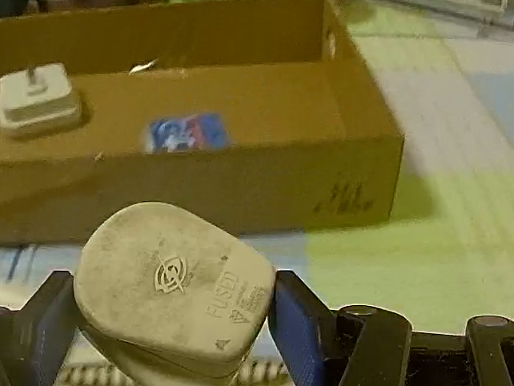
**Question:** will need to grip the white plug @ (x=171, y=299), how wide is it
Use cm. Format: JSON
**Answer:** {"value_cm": 4.3}

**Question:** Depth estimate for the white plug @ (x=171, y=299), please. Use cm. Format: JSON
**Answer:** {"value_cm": 12.7}

